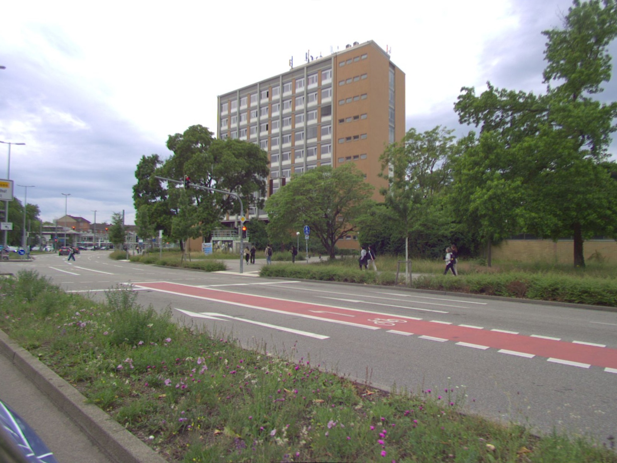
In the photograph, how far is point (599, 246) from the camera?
28164mm

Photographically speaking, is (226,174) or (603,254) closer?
(603,254)

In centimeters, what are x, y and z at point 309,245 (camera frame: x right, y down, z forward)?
(8, 205, 5675)

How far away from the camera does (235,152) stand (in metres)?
58.7

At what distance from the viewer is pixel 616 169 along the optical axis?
21.8m

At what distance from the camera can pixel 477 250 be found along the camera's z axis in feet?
107

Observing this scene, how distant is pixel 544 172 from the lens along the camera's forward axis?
25.7m

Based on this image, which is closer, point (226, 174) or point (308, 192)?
point (308, 192)

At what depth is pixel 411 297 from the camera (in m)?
13.7

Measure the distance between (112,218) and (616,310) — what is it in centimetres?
6137

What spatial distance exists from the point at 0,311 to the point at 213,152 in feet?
172

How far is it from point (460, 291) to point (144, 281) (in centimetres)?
1464

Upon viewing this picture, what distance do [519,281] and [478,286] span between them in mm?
1397

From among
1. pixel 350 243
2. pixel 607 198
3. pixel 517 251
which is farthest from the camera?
pixel 350 243

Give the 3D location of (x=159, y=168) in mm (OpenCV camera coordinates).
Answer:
(-22071, -9063, 57467)

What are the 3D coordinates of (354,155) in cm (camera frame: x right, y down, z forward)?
(856, -1366, 7069)

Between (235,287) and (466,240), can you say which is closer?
(235,287)

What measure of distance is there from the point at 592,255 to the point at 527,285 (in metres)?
20.2

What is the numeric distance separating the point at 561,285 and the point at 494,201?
679cm

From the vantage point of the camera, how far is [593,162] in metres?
18.2

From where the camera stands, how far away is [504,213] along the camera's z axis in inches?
751

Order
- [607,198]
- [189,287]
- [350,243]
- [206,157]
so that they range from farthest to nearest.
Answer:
1. [350,243]
2. [206,157]
3. [607,198]
4. [189,287]

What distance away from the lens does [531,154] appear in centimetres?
1902
